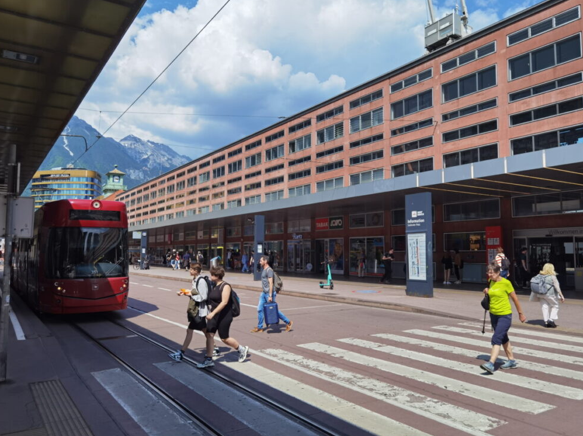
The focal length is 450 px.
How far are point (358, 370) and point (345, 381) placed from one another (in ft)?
2.03

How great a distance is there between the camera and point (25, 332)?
10.1 metres

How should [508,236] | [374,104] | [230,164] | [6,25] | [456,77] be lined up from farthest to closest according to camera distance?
[230,164], [374,104], [456,77], [508,236], [6,25]

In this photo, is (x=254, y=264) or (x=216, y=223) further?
(x=216, y=223)

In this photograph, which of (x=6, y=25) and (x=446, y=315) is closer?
(x=6, y=25)

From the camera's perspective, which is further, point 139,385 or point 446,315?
point 446,315

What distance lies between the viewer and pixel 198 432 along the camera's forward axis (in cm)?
462

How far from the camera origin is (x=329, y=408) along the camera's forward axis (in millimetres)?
5271

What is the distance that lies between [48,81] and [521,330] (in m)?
12.3

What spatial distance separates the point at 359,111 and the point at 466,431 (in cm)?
3479

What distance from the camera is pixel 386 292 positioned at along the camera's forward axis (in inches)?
764

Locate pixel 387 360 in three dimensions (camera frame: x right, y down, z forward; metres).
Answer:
(1.63, 2.41, 7.58)

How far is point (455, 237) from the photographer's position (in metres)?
26.4

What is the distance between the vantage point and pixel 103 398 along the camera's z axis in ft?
18.6

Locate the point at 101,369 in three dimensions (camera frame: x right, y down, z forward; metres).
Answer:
(-3.02, 2.42, 7.12)

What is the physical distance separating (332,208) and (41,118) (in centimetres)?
1950

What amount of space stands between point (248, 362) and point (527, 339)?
6014 millimetres

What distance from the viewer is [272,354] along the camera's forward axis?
7.99 m

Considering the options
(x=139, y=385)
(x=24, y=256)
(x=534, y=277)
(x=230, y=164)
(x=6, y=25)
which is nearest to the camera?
(x=139, y=385)

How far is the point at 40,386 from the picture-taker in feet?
19.6

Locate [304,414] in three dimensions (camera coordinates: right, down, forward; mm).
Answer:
(141, 2218, 5039)

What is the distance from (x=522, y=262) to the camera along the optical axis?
20253 millimetres

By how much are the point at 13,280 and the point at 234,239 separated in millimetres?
27979
